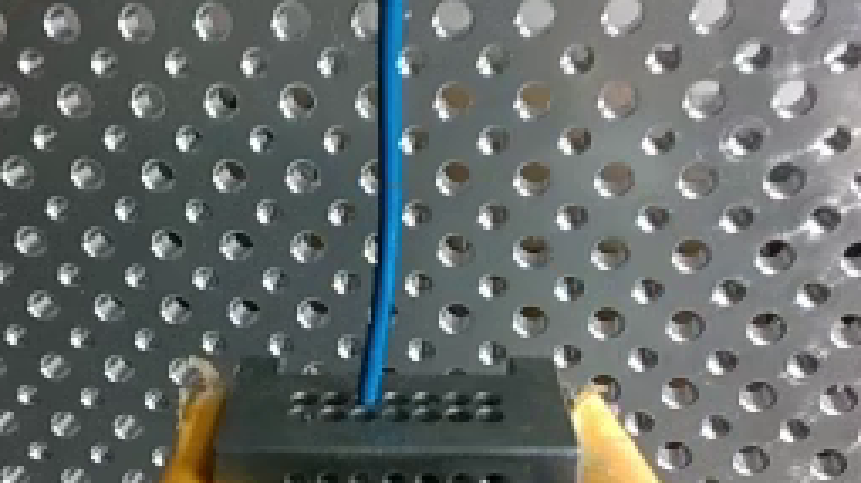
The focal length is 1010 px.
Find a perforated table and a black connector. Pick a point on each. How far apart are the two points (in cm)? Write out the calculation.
Perforated table: pixel (842, 197), depth ~ 24.8 cm
Black connector: pixel (393, 437), depth ~ 11.6 cm
Offset in the image plane ~ 11.8 cm
Depth offset = 24.8 - 11.6 = 13.2 cm
Straight-line distance = sqrt(offset in the image plane**2 + depth offset**2) = sqrt(11.8**2 + 13.2**2) = 17.7 cm
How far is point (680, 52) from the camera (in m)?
0.240
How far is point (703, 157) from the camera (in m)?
0.249
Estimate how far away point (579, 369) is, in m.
0.277
